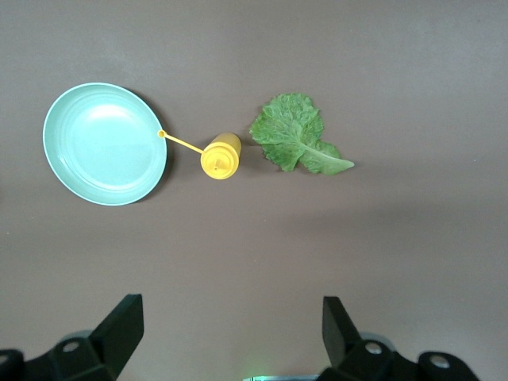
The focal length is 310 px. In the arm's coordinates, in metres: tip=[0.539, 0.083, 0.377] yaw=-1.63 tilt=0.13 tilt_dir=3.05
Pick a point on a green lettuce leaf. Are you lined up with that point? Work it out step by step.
Green lettuce leaf: at (288, 127)
Where the gripper would land: (248, 173)
Offset right in the picture: about 0.066 m
Offset up in the picture: about 0.078 m
Picture right, in the arm's axes = (cos(yaw), sin(yaw)) = (cos(-1.63), sin(-1.63)) = (-0.059, -0.998)
Picture up, in the arm's axes = (-sin(yaw), cos(yaw)) = (0.998, -0.059)
Move = offset right * picture right + offset up * picture up = 0.066 * (-0.059, -0.998) + 0.078 * (0.998, -0.059) = (0.074, -0.070) m
Target = tip + move = (0.539, 0.083) + (0.074, -0.070) = (0.613, 0.013) m
Length of the move = sqrt(0.074^2 + (-0.070)^2) = 0.102 m
Lined up (within 0.02 m)? 0.102 >= 0.02, so no
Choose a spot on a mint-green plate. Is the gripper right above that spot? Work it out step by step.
Mint-green plate: at (105, 150)
Where the gripper would land: (248, 173)
Offset right in the picture: about -0.240 m
Offset up in the picture: about 0.044 m
Picture right, in the arm's axes = (cos(yaw), sin(yaw)) = (cos(-1.63), sin(-1.63)) = (-0.059, -0.998)
Picture up, in the arm's axes = (-sin(yaw), cos(yaw)) = (0.998, -0.059)
Move = offset right * picture right + offset up * picture up = -0.240 * (-0.059, -0.998) + 0.044 * (0.998, -0.059) = (0.058, 0.237) m
Target = tip + move = (0.539, 0.083) + (0.058, 0.237) = (0.597, 0.320) m
Length of the move = sqrt(0.058^2 + 0.237^2) = 0.244 m
Lined up (within 0.02 m)? 0.244 >= 0.02, so no
